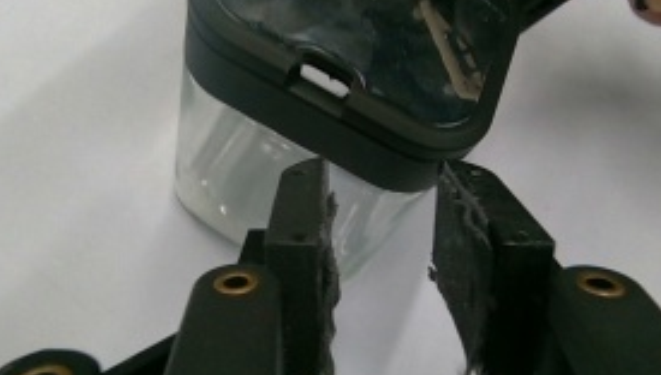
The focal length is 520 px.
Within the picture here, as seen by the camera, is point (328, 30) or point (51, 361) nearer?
point (51, 361)

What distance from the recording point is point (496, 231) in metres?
0.077

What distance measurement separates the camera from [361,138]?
0.364 ft

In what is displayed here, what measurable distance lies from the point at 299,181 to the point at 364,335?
90 millimetres

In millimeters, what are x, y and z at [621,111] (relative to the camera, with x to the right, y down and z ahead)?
(157, -41, 280)

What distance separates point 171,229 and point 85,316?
0.037 meters

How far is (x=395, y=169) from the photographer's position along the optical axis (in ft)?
0.372

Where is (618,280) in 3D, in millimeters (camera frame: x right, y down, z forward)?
(41, 13, 73)

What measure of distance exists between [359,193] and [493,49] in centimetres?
5.0

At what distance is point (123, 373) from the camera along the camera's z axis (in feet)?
0.226

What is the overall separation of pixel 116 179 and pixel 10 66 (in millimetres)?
61

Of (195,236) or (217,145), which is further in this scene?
(195,236)

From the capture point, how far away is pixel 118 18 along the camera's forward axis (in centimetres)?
21.4

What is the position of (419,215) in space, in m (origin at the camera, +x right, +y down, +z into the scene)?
(0.035, 0.011, 0.205)

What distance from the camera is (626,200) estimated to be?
244mm

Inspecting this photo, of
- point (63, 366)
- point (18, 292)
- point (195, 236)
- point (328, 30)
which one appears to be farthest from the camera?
point (195, 236)

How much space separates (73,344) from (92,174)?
2.25 inches

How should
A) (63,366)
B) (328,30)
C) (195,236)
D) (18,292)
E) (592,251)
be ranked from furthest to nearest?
(592,251), (195,236), (18,292), (328,30), (63,366)

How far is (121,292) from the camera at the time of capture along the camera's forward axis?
6.17 inches

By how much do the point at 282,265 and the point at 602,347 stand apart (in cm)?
4.3

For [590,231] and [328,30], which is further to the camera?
[590,231]

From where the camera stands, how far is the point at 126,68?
202 mm

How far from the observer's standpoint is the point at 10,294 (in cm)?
14.8
